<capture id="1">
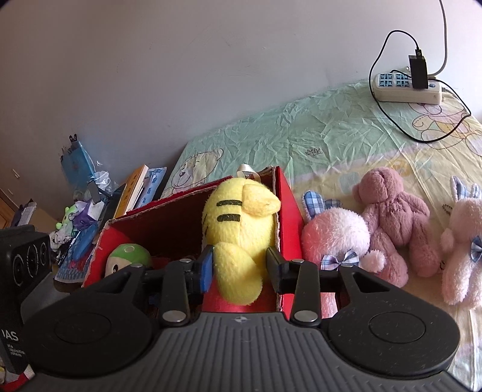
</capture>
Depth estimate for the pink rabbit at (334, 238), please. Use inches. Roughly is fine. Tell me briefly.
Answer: Roughly 8 inches from the viewpoint.
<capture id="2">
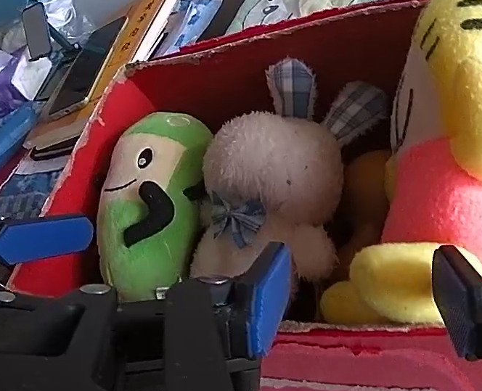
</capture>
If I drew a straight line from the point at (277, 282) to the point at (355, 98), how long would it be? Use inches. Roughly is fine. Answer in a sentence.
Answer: I get 9 inches.
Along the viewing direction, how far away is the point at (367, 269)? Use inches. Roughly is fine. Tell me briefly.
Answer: Somewhere near 7 inches.
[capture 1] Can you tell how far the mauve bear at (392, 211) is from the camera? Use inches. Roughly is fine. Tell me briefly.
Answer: 8 inches from the camera.
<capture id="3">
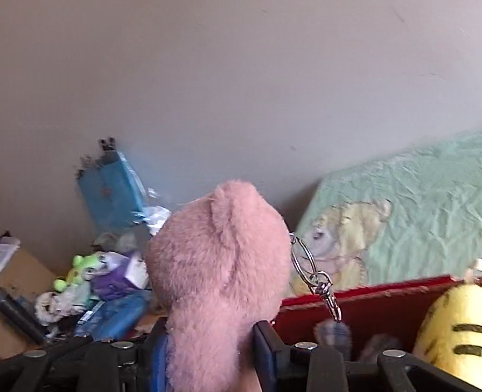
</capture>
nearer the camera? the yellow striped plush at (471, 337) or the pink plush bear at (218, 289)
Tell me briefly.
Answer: Closer: the pink plush bear
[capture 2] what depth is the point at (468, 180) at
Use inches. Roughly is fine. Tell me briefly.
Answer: Maybe 7 inches.
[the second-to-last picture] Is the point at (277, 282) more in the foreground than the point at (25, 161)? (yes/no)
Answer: Yes
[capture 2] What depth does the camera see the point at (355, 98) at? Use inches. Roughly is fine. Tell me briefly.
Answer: Approximately 13 inches.
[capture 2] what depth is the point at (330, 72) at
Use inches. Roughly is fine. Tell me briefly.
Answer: About 13 inches.
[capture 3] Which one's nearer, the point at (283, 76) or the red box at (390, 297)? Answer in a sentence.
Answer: The red box at (390, 297) is closer to the camera.
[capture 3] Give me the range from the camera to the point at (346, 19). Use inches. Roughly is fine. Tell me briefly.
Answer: Estimated at 22 inches.
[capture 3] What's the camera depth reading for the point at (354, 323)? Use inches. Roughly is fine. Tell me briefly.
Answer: 12 inches.
